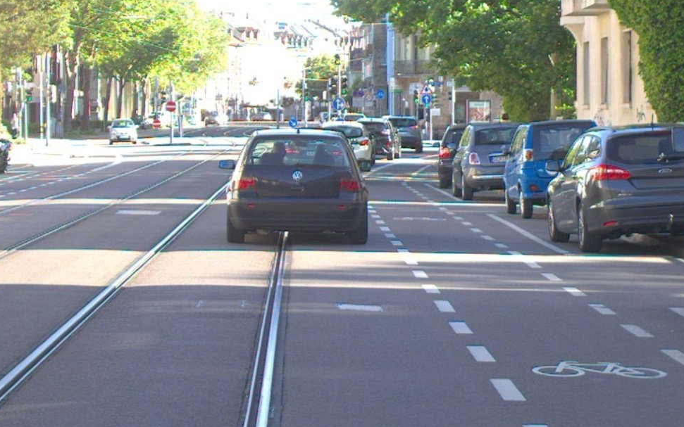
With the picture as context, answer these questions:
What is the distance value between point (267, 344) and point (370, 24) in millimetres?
51289

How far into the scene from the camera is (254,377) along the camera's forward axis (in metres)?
14.5

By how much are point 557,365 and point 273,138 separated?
13.4 metres

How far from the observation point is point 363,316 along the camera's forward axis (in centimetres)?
1891

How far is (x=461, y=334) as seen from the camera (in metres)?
17.7

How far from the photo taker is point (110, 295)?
21.0 metres

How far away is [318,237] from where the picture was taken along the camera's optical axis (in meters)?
28.7

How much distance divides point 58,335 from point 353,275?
707 cm

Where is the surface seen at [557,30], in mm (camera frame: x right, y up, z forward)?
(5465, 4617, 61210)

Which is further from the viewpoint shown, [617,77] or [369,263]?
[617,77]

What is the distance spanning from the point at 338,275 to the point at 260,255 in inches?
123

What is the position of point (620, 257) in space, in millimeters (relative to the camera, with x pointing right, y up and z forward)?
(3218, -506, 27986)

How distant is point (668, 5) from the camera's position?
45.2 m

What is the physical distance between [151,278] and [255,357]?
7.75 metres

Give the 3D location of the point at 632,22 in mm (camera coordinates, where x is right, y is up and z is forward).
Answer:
(6529, 4254, 54141)

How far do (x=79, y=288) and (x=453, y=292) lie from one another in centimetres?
336

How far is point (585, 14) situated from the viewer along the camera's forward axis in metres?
56.1

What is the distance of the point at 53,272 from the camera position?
24.0 metres

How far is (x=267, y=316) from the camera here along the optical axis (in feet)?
61.5
